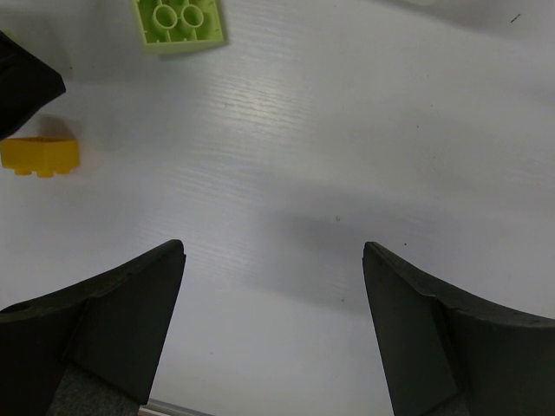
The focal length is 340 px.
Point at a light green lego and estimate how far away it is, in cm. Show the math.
Location: (176, 26)
Edges: (139, 26), (221, 26)
Apparent size = 221 − 139 = 82 px
Physical size ≈ 4.7 cm
Depth = focal length × physical size / apparent size = 340 × 4.7 / 82 = 19.5 cm
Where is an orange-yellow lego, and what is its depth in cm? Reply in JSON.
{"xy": [47, 156], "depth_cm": 21.7}
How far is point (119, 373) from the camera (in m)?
0.093
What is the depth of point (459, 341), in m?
0.066
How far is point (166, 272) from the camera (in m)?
0.129
